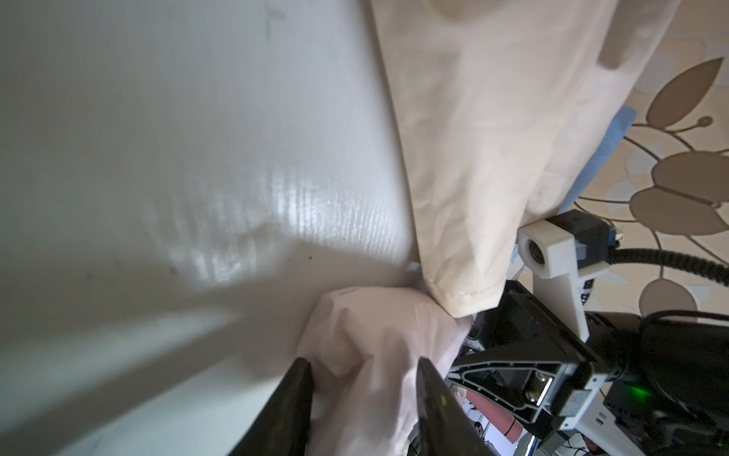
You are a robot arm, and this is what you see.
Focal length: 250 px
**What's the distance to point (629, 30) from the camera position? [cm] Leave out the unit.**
9.6

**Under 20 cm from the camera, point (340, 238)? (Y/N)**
Y.

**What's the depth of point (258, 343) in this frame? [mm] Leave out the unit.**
93

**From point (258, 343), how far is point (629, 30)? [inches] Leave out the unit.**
7.0

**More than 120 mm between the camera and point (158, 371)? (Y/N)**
N.

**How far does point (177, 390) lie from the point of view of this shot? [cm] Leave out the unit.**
7.7

